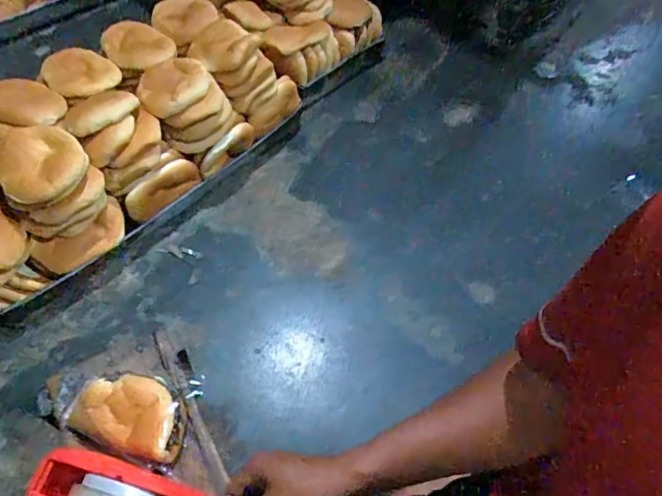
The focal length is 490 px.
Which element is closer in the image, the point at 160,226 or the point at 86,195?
the point at 86,195

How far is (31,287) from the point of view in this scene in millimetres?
867

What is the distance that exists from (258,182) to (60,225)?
0.43 metres

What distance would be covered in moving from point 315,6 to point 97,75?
0.55 metres

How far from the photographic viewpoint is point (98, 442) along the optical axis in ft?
1.87

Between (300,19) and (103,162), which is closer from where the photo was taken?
(103,162)

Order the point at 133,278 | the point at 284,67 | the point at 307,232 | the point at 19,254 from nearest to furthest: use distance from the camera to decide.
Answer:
1. the point at 19,254
2. the point at 133,278
3. the point at 307,232
4. the point at 284,67

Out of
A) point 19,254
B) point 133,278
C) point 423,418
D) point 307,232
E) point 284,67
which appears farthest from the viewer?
point 284,67

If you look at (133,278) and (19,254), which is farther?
(133,278)

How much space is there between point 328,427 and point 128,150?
63.2cm

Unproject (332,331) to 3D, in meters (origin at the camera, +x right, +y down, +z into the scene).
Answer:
(0.003, 0.162, 0.957)

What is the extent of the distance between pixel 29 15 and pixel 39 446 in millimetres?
1224

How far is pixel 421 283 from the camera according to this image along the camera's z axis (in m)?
0.98

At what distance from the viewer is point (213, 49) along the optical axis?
43.61 inches

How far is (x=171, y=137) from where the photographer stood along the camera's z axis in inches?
39.10

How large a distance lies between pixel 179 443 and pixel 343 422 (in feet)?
1.28

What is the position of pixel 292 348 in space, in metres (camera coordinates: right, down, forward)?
(-0.072, 0.188, 0.920)

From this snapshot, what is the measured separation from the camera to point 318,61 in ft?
4.11

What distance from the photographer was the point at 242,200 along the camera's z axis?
1.10 m

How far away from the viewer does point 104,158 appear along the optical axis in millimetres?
879

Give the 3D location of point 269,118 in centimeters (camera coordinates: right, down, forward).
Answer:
(-15.0, -31.6, 118.6)

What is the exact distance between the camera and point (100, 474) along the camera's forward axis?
1.576ft

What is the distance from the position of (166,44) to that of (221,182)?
1.080 ft
